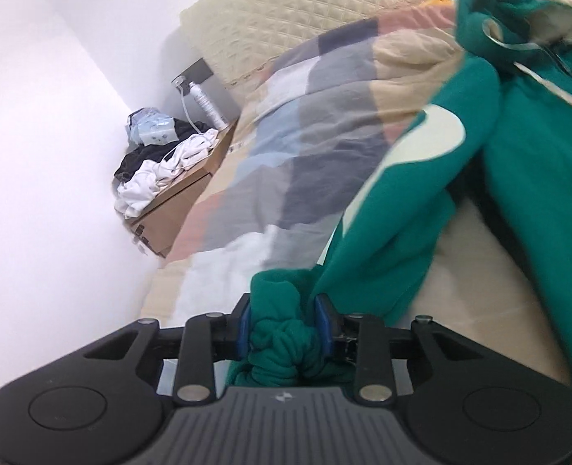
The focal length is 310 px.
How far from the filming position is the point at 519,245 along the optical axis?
8.47 inches

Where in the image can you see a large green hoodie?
[534, 177]

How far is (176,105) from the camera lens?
4.154ft

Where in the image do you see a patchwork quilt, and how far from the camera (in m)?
(307, 144), 0.618 m

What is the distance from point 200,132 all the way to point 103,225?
508 mm

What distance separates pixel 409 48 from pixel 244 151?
49.0cm

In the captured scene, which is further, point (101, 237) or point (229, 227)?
point (101, 237)

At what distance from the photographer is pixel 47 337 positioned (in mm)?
680

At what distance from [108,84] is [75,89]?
21.8 cm

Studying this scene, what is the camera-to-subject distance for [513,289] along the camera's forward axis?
0.196m

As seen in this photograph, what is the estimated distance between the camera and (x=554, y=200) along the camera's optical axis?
18.8 cm

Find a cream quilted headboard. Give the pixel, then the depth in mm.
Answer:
[286,20], 906 mm

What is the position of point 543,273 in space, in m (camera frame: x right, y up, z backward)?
(0.186, -0.030, -0.168)

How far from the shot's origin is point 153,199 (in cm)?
101.0

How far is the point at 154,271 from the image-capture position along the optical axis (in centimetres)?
115.1

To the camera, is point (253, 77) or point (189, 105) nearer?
point (253, 77)

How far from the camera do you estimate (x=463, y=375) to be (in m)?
0.062

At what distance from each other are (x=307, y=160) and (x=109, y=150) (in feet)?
3.194

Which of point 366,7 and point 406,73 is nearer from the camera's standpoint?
point 406,73

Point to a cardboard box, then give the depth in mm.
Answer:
(179, 193), 988 mm

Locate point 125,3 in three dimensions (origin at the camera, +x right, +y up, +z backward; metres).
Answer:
(-0.706, 0.998, -0.955)
